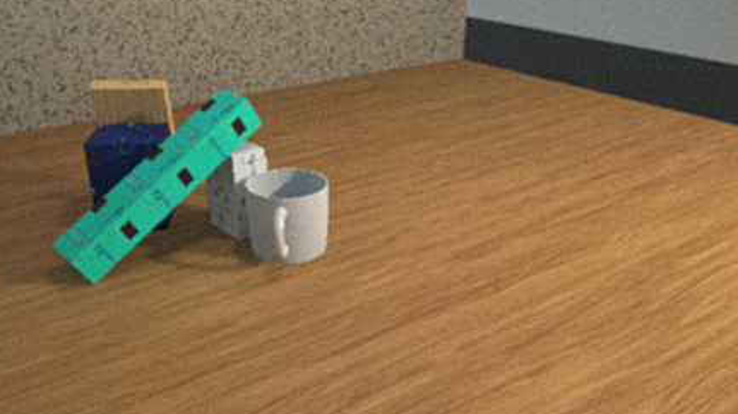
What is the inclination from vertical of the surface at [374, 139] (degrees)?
90
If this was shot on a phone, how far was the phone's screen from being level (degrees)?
67
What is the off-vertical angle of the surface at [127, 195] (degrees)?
59
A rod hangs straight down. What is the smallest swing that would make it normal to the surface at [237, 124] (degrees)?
89
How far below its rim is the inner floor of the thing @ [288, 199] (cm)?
5.9
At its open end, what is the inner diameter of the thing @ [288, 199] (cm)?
7.4
